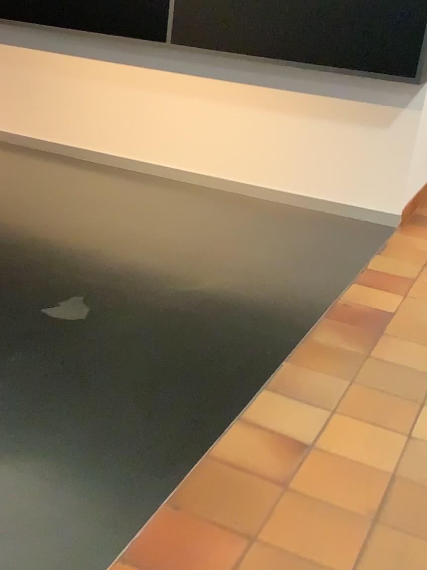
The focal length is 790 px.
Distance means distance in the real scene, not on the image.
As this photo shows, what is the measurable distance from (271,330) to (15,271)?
117 centimetres

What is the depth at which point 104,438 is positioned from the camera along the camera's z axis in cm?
235

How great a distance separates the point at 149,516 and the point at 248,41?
10.6ft

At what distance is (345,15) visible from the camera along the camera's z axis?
4282mm

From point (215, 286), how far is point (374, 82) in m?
1.65

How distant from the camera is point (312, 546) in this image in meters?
2.02

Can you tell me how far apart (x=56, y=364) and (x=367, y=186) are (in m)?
2.67

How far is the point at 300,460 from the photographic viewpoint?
237 cm

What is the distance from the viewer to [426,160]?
4.78m

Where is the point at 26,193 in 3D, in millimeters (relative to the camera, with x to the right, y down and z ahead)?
(-1107, -539, 4586)

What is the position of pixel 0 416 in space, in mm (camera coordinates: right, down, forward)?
(-649, 400, 2385)

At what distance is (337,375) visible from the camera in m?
2.91

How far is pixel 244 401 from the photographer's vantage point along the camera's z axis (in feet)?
8.70

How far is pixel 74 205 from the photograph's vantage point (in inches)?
177

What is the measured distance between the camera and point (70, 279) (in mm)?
3464

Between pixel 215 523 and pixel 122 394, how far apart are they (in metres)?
0.67

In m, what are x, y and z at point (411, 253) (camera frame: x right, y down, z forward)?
(1.07, -0.17, 4.29)

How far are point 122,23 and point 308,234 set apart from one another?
5.96ft
